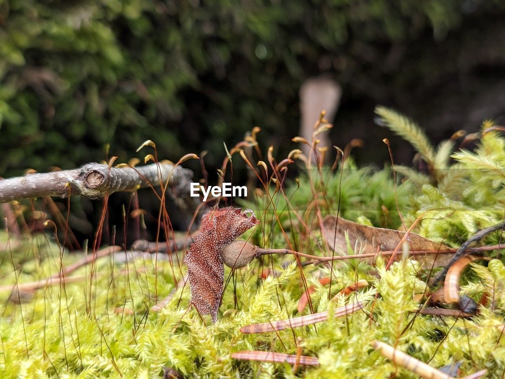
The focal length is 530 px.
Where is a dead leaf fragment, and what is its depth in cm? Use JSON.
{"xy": [380, 240], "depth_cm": 6.9}
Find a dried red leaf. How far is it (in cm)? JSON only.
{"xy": [210, 255], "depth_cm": 6.2}
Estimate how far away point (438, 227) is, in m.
0.071
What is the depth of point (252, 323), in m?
0.060
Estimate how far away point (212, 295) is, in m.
0.061
